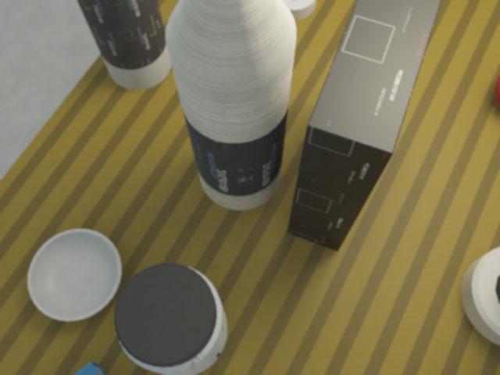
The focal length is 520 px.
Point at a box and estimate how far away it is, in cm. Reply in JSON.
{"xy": [358, 116], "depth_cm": 32.6}
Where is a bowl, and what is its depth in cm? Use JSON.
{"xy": [74, 275], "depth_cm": 51.7}
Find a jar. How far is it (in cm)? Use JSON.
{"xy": [170, 320], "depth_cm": 39.1}
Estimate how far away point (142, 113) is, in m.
0.591
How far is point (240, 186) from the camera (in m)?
0.484
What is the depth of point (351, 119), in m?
0.325
